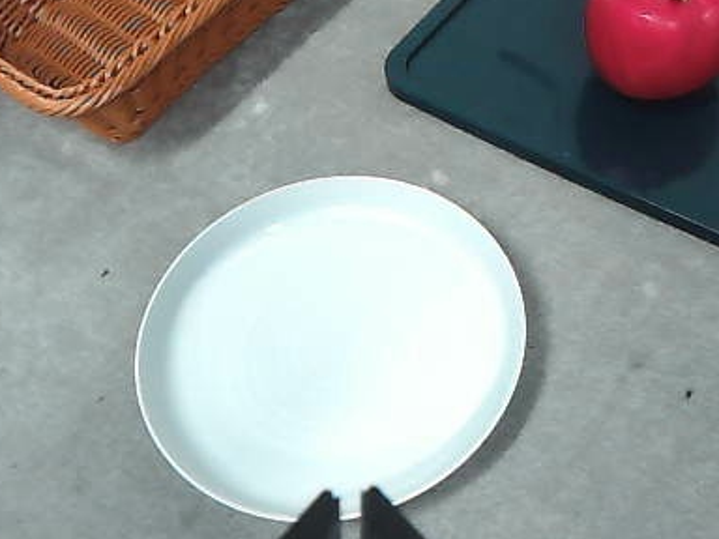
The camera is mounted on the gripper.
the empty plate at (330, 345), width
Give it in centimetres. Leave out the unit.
18.5
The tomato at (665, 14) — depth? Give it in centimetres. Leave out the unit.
39.7
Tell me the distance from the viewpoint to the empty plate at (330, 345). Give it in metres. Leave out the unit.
0.407
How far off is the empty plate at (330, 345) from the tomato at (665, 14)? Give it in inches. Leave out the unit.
8.7
